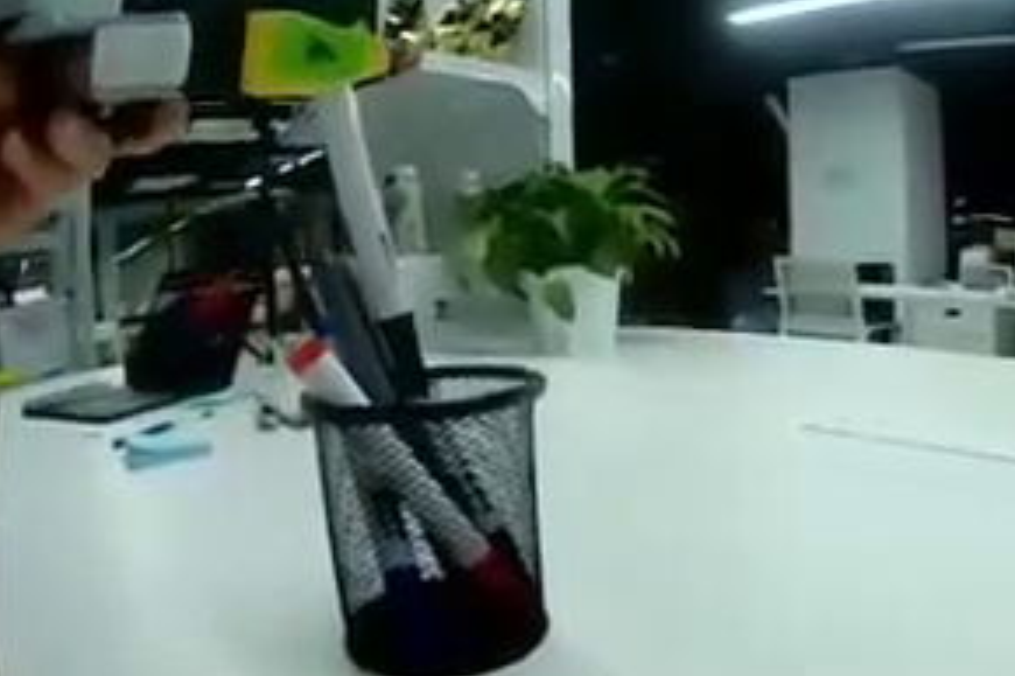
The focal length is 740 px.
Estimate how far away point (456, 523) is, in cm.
23.6
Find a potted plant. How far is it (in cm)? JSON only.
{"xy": [561, 232], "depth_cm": 105.2}
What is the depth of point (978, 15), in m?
4.268
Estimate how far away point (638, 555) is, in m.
0.355
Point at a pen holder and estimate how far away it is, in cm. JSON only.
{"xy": [428, 478], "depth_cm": 22.9}
